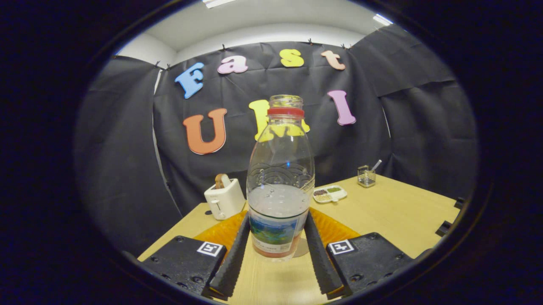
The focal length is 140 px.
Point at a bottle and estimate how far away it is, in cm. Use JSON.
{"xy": [281, 163], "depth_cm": 9.5}
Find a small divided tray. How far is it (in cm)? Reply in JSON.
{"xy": [327, 194], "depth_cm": 62.0}
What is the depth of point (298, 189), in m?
0.099
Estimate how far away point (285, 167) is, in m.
0.095
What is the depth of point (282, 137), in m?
0.098
